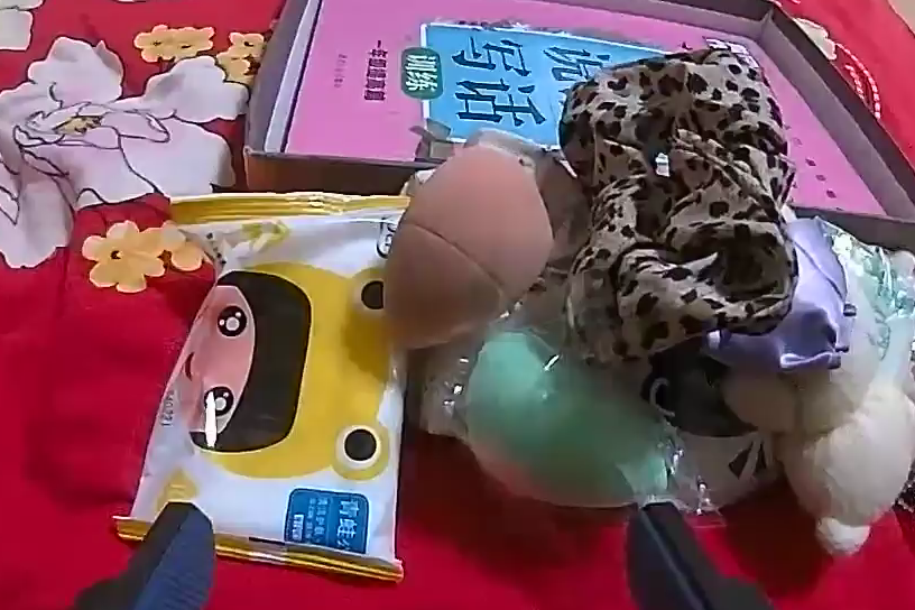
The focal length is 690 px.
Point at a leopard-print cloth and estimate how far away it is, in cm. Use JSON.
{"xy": [685, 252], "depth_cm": 15.1}
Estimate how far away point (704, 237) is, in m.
0.149
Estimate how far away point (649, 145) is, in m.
0.183
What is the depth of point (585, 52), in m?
0.349
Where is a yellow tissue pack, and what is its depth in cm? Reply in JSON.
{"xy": [279, 415], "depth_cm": 18.2}
